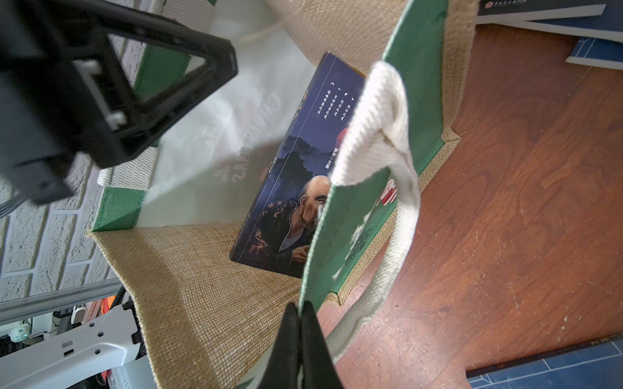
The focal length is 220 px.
**Where along the depth axis is pixel (x=201, y=228), counting from the camera?
A) 5.1 inches
B) 10.4 inches**
B

**Find which of pixel (x=93, y=251) and pixel (x=500, y=128) lies farther from the camera.
A) pixel (x=93, y=251)
B) pixel (x=500, y=128)**
A

**Please determine how far apart pixel (x=93, y=251) and pixel (x=102, y=214) are.
A) 10.1 inches
B) 19.9 inches
C) 5.1 inches
D) 2.6 inches**
B

**How much distance separates the camera from pixel (x=150, y=173)?
A) 16.1 inches
B) 8.3 inches**
B

**Estimate how far pixel (x=511, y=123) lies from pixel (x=150, y=173) in the physical scene.
A) 7.7 inches
B) 14.4 inches**
B

**Can you see whether pixel (x=102, y=214) or pixel (x=511, y=123) is farther from the camera?
A) pixel (x=511, y=123)
B) pixel (x=102, y=214)**
A

**Camera-to-pixel (x=554, y=16) range?
A) 32.6 inches
B) 15.9 inches
C) 67.1 inches
D) 7.7 inches**
D

**Find the real distance, not the image one, between pixel (x=201, y=228) and pixel (x=554, y=16).
A) 15.8 inches
B) 5.8 inches
C) 9.5 inches**
A

